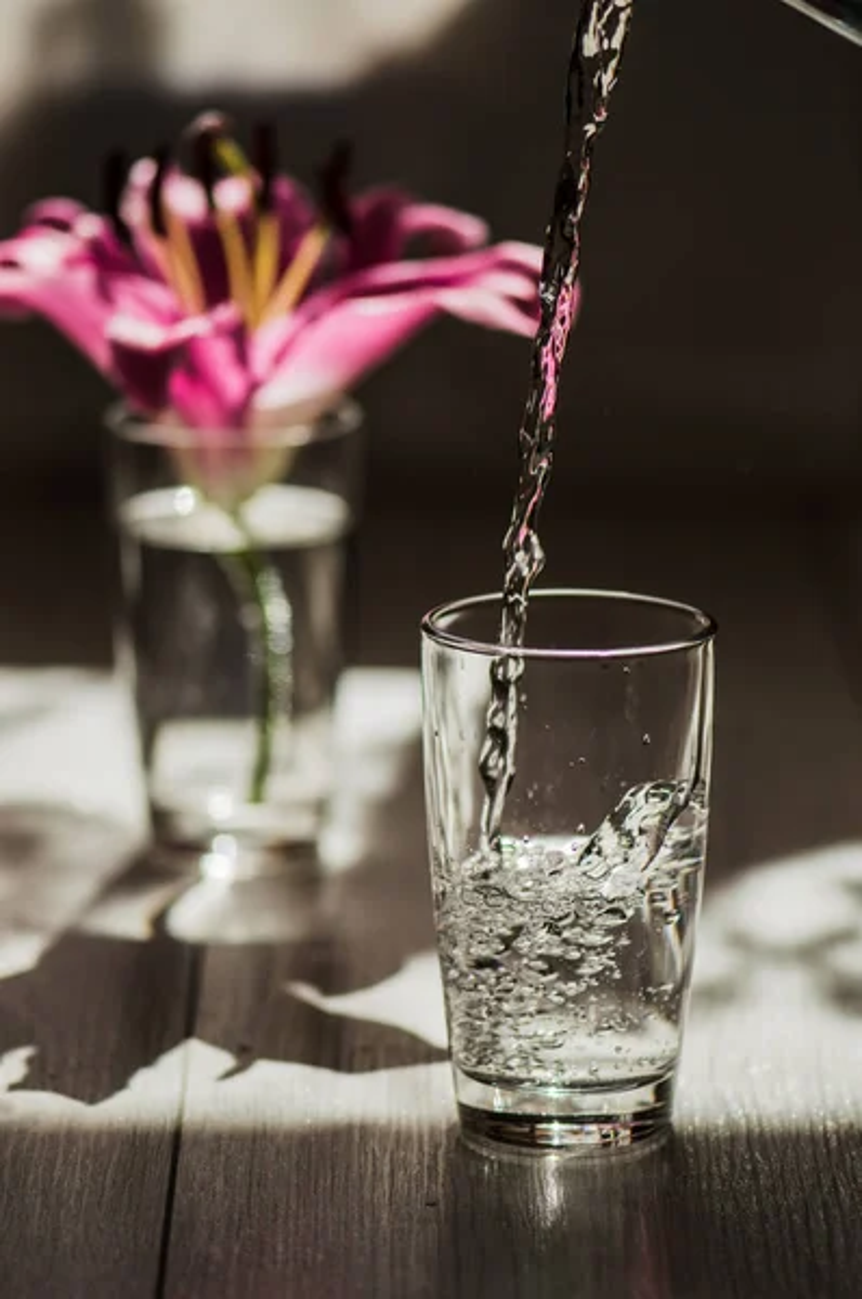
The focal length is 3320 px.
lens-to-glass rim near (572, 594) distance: 81.3 cm
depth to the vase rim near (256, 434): 93.4 cm
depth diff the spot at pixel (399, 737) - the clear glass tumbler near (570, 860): 31.4 cm
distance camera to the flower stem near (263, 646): 96.3 cm
